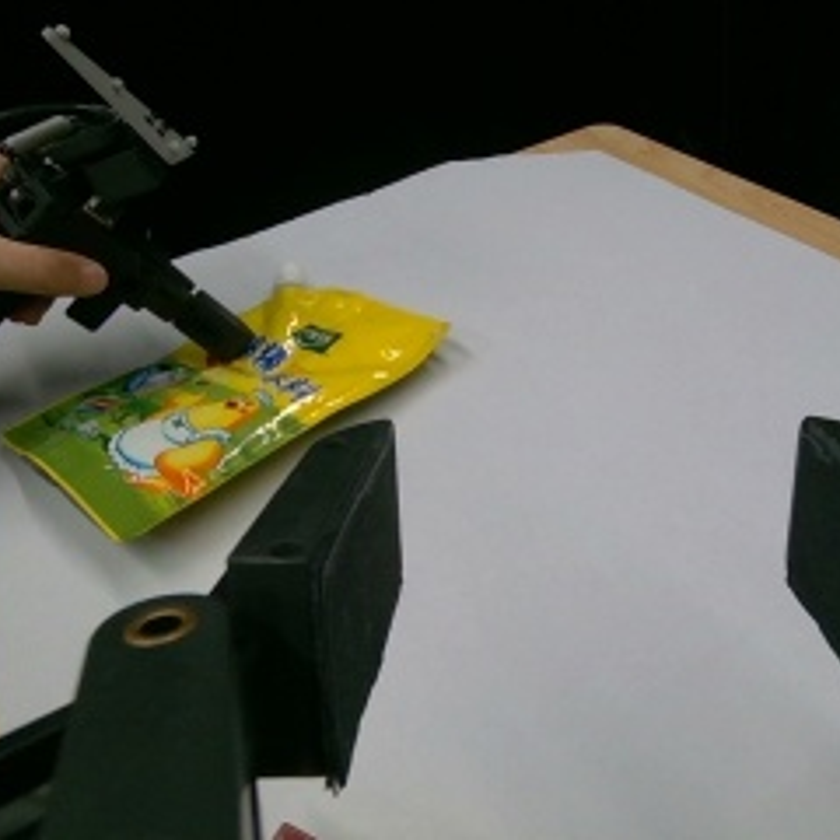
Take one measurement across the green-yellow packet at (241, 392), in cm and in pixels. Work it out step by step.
Actual size ≈ 19.8 cm
Opposite edges: (65, 486), (403, 308)
Apparent size = √((403 − 65)² + (486 − 308)²) = 382 px
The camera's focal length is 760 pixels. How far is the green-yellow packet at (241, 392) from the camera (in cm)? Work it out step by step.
Depth = focal length × actual size ÷ apparent size = 760 × 19.8 ÷ 382 = 39.4 cm
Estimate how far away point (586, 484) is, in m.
0.361
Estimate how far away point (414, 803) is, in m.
0.258
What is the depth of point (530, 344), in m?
0.447
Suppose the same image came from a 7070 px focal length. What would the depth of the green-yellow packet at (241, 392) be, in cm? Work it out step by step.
Depth = focal length × actual size ÷ apparent size = 7070 × 19.8 ÷ 382 = 366.5 cm
